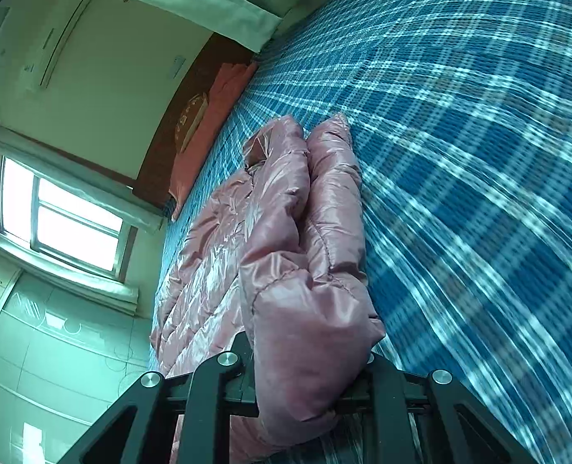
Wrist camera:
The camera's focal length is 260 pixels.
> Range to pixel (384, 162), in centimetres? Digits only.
15.0
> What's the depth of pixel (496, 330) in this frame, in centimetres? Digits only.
6.4
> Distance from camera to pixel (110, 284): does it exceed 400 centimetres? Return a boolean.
False
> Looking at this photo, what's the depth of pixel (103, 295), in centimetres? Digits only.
205.4
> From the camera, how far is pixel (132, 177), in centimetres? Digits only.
175.9
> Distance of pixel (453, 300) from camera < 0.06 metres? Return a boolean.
False
